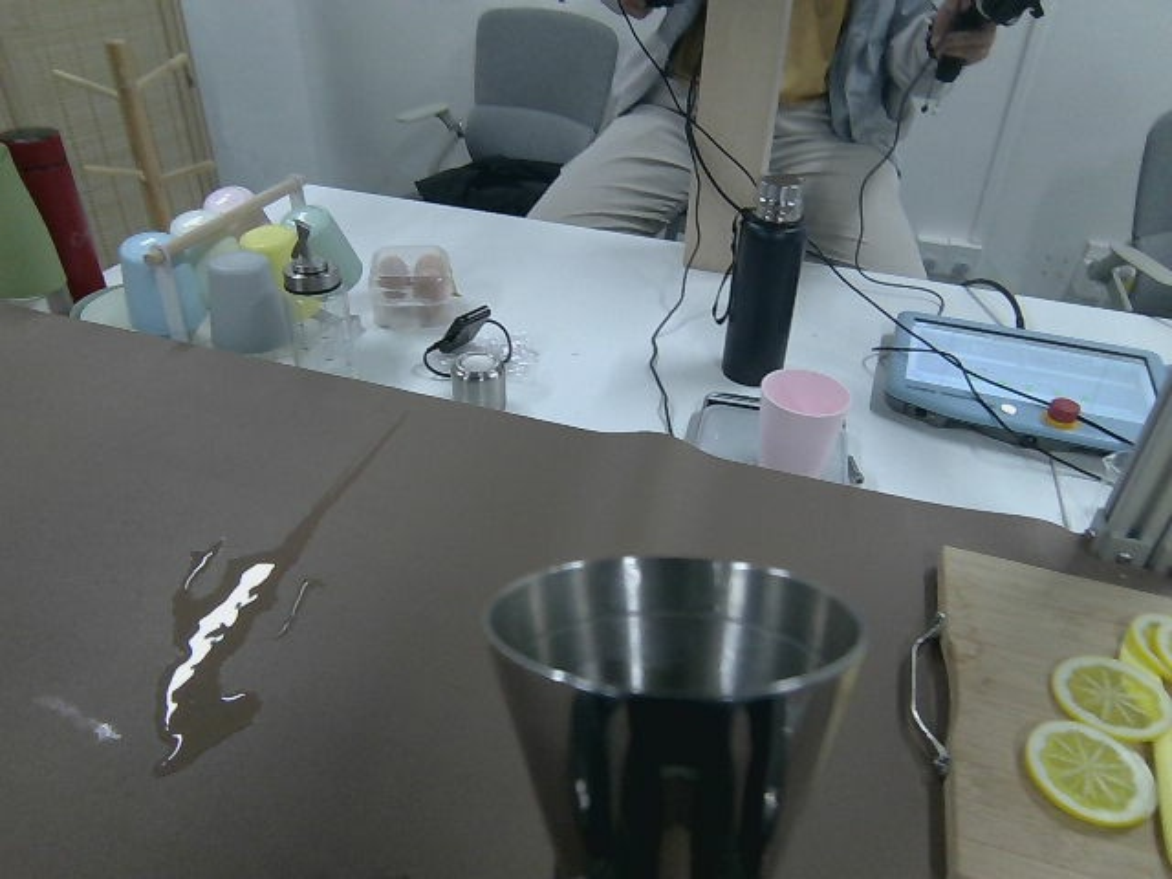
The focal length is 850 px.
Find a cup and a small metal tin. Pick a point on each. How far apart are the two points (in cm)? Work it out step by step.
Cup: pixel (803, 403), depth ≈ 72.0 cm
Small metal tin: pixel (478, 374), depth ≈ 87.0 cm
Difference across the image ≈ 29.5 cm
Depth difference = 87.0 - 72.0 = 15.0 cm
Straight-line distance = √(difference across the image² + depth difference²) = √(29.5² + 15.0²) = 33.1 cm
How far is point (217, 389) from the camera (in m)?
0.728
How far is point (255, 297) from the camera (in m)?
0.808
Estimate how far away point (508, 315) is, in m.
1.089
